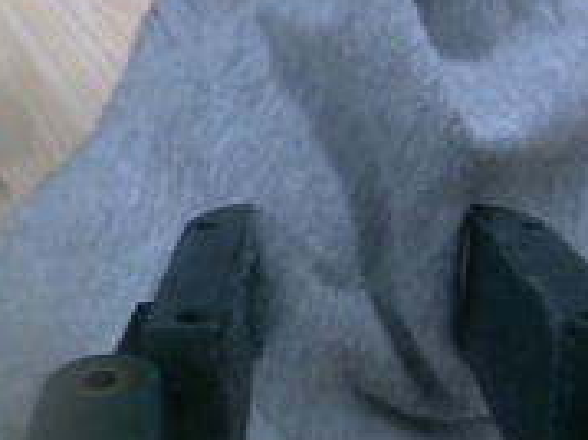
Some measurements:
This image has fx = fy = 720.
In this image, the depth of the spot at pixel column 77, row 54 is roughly twenty-seven centimetres.
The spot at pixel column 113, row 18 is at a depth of twenty-eight centimetres.
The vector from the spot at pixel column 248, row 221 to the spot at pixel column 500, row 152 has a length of four centimetres.
